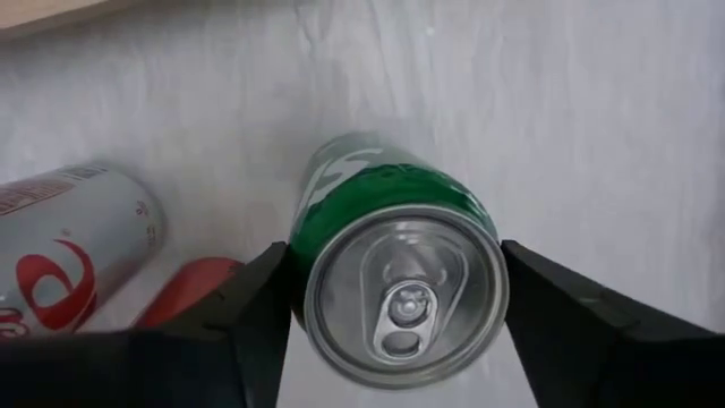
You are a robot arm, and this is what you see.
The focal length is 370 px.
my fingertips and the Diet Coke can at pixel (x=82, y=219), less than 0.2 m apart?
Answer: Yes.
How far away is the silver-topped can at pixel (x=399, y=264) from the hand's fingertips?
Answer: Roughly 0.018 m.
